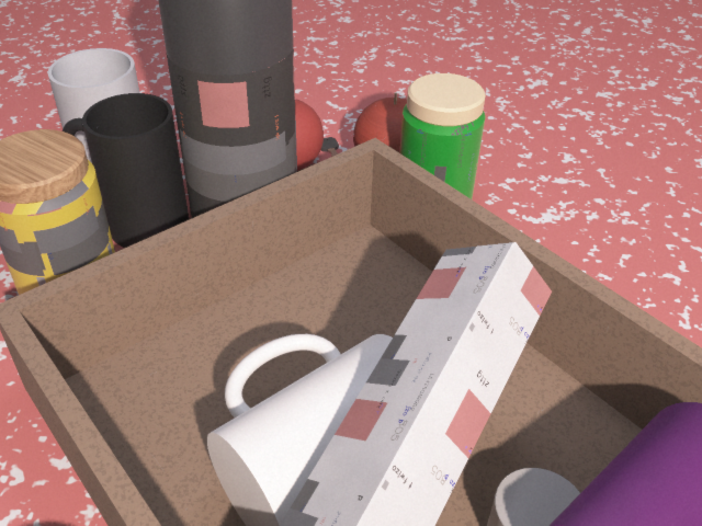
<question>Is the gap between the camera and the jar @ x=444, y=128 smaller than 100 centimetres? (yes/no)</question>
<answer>yes</answer>
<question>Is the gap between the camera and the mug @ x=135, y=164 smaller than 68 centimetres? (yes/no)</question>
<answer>yes</answer>
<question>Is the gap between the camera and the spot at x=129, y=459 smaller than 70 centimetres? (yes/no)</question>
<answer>yes</answer>
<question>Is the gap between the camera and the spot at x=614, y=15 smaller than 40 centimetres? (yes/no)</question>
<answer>no</answer>
